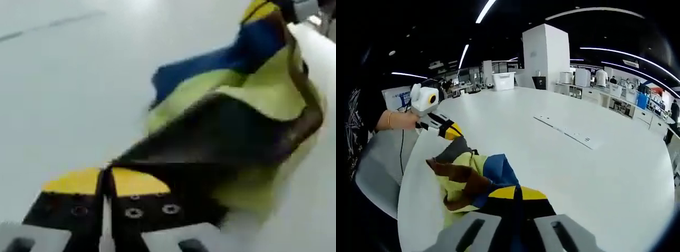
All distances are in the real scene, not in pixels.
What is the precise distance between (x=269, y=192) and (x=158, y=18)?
1.124ft

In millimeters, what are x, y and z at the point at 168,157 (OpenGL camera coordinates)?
(0, -16, -122)

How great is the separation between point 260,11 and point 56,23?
0.314 m

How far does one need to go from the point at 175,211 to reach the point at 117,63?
0.234m

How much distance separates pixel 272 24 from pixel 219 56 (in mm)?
71

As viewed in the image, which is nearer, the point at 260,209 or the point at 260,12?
the point at 260,209

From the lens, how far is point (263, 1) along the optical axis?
0.828 ft

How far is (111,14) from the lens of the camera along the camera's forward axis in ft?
1.250

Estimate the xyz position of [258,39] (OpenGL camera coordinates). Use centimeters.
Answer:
(9.7, 8.0, -22.0)

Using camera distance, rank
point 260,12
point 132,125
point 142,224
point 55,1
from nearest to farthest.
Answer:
1. point 142,224
2. point 132,125
3. point 260,12
4. point 55,1

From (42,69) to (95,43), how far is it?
0.090 metres

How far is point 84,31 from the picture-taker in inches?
12.73

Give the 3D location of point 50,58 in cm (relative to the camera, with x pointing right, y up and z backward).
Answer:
(-14.7, 8.3, -26.4)

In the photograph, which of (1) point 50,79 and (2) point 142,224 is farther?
(1) point 50,79

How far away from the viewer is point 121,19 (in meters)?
0.372

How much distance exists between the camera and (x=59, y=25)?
325mm

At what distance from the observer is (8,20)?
0.312 metres

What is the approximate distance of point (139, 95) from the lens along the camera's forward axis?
0.248 metres

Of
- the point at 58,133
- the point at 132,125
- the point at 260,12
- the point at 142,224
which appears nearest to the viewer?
the point at 142,224

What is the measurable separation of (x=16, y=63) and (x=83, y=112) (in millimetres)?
128

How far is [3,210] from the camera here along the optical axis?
0.445 feet

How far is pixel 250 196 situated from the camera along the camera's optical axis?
181 mm
